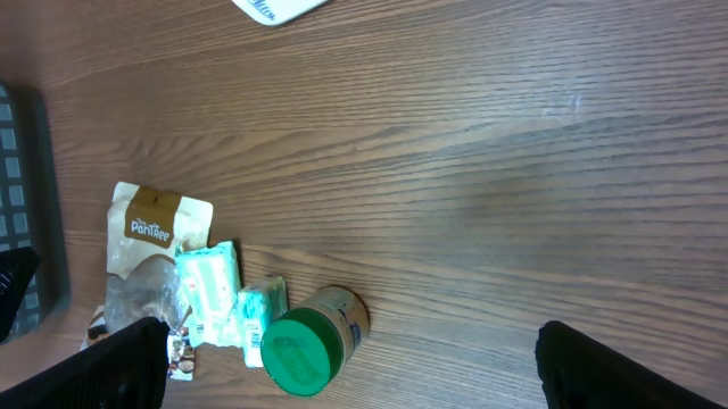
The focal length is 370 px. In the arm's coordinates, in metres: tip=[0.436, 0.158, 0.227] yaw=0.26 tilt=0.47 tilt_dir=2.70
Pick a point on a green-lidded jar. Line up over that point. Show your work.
Green-lidded jar: at (314, 336)
Spot straight below the gripper: (463, 211)
Gap right in the image ≈ -0.098 m
Gap up in the image ≈ -0.092 m
Image right, in the arm's axes = (cos(yaw), sin(yaw)) = (cos(0.26), sin(0.26)) = (0.966, 0.257)
Image up, in the arm's axes = (-sin(yaw), cos(yaw)) = (-0.257, 0.966)
Move = gap right · image right + gap up · image up = -0.098 · (0.966, 0.257) + (-0.092) · (-0.257, 0.966) = (-0.071, -0.114) m
Target = tip + move = (0.436, 0.158) + (-0.071, -0.114) = (0.365, 0.044) m
Distance to move = √((-0.071)² + (-0.114)²) = 0.134 m
Lined up already (within 0.02 m)? 0.134 ≥ 0.02, so no
